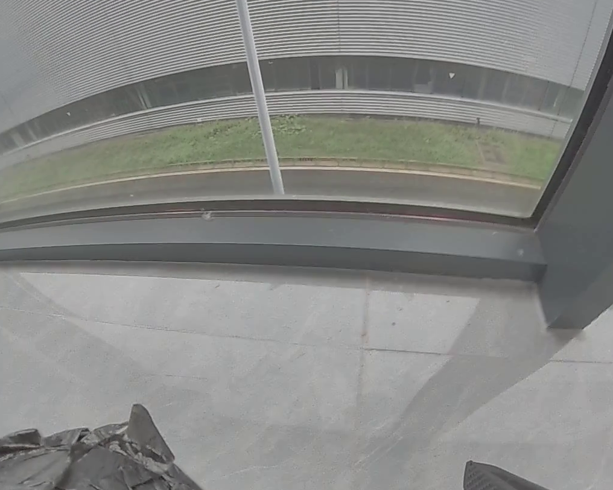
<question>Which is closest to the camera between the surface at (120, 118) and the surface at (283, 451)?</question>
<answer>the surface at (283, 451)</answer>
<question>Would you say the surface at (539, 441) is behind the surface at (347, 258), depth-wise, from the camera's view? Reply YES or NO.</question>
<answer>NO</answer>
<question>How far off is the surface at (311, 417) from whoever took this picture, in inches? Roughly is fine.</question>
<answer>around 12 inches</answer>
